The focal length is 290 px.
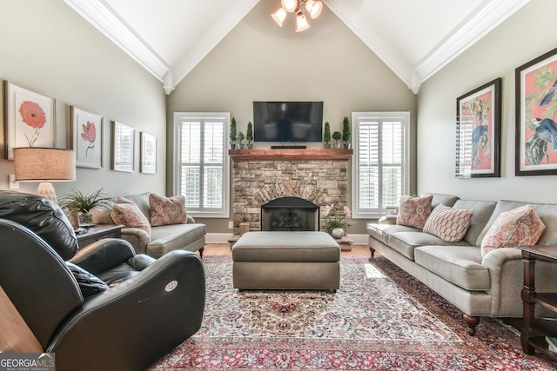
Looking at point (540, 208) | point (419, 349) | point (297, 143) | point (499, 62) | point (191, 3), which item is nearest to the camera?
point (419, 349)

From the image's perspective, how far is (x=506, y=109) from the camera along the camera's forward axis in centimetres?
307

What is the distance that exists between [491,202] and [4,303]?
12.9 ft

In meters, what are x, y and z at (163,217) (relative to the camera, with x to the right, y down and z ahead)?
(-1.61, 0.45, 3.98)

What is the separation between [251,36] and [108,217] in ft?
12.7

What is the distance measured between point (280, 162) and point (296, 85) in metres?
1.44

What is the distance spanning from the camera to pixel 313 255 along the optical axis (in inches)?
109

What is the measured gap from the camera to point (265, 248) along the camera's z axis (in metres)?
2.79

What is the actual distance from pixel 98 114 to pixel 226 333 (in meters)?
2.96

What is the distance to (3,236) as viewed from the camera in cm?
103

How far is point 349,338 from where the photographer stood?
2035mm

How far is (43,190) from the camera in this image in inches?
90.0

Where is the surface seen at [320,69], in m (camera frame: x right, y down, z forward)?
(0.76, -2.08, 5.13)

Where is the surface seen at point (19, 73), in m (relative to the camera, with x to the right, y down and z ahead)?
(-2.18, -0.94, 2.40)

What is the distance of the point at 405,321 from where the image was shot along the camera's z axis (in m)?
2.28

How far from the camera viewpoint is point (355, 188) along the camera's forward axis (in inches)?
203

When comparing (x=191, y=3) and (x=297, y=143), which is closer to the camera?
(x=191, y=3)

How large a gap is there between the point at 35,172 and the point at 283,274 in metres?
2.20

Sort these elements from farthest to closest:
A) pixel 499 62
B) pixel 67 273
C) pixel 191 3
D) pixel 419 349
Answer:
pixel 191 3
pixel 499 62
pixel 419 349
pixel 67 273

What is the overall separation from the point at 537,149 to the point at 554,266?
1.21 meters

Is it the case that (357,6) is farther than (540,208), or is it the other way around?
(357,6)

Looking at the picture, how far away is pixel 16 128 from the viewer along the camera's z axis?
2346 millimetres

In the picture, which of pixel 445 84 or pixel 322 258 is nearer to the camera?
pixel 322 258
